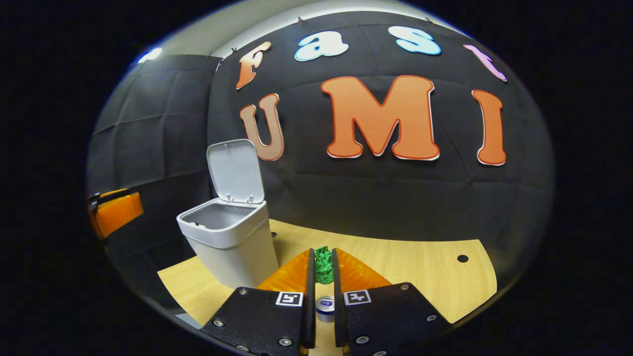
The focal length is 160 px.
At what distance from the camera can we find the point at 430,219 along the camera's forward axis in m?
0.46

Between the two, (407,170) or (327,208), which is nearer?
(407,170)

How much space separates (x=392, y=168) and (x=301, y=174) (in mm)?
343

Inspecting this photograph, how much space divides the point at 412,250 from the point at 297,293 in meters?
0.60

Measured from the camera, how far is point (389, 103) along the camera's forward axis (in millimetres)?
391

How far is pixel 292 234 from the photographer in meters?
0.67

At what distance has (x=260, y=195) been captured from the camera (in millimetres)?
425

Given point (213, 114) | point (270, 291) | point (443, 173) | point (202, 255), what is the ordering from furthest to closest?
point (213, 114)
point (443, 173)
point (202, 255)
point (270, 291)

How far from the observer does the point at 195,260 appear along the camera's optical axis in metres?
0.46

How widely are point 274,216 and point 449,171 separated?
807 millimetres

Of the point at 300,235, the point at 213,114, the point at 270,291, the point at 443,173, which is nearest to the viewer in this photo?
the point at 270,291

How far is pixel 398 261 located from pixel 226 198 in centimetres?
63.2

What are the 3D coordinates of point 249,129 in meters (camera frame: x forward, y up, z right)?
(0.653, 0.282, -0.312)

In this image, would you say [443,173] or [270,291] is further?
[443,173]

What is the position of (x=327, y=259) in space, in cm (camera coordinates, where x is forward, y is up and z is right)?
(13.4, -8.3, 1.0)

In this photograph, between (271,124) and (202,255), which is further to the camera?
(271,124)

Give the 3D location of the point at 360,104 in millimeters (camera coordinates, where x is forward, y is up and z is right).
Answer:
(433, 281, 138)

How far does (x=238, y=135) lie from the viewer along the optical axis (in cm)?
71.2

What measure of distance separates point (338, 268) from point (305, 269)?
0.082 feet

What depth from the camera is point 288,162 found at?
0.63 metres

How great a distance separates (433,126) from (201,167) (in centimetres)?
108.6

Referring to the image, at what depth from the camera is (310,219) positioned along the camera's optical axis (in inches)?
27.24

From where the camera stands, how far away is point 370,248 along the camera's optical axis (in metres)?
0.54
